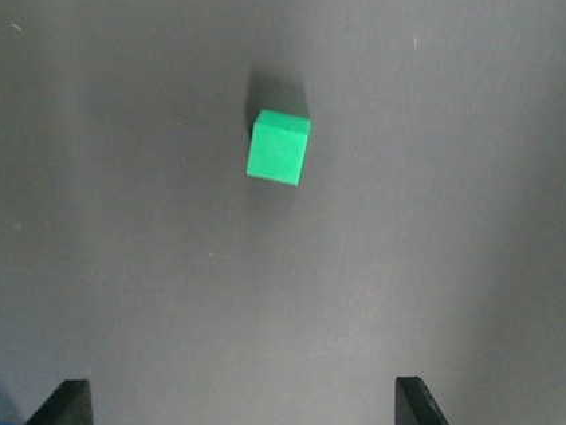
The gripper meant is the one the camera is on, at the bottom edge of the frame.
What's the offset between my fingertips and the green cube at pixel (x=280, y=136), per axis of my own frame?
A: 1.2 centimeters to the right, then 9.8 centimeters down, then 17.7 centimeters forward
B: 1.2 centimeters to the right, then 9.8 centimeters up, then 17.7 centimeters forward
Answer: B
